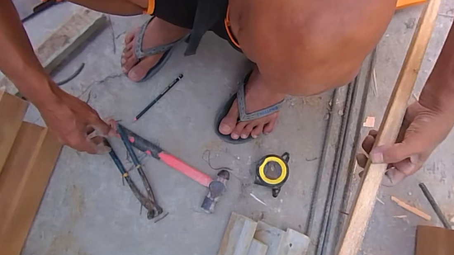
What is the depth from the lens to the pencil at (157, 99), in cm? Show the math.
Opposite edges: (134, 120), (182, 74)
Actual size across the view ≈ 16.3 cm
Size in the image = √((182 - 134)² + (120 - 74)²) = 66 px
Focal length ≈ 270 px
Distance from the camera = focal length · actual size / size in the image = 270 · 16.3 / 66 = 66.7 cm
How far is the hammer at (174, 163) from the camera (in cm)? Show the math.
Opposite edges: (118, 131), (228, 179)
Actual size across the view ≈ 27.1 cm
Size in the image = √((228 - 118)² + (179 - 131)²) = 120 px
Distance from the camera = focal length · actual size / size in the image = 270 · 27.1 / 120 = 61.0 cm
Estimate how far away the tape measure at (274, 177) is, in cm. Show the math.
Opposite edges: (273, 154), (273, 197)
Actual size across the view ≈ 9.4 cm
Size in the image = 197 - 154 = 43 px
Distance from the camera = focal length · actual size / size in the image = 270 · 9.4 / 43 = 59.0 cm
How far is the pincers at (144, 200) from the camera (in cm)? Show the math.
Opposite edges: (120, 129), (161, 213)
Actual size across the view ≈ 20.6 cm
Size in the image = √((161 - 120)² + (213 - 129)²) = 93 px
Distance from the camera = focal length · actual size / size in the image = 270 · 20.6 / 93 = 59.8 cm
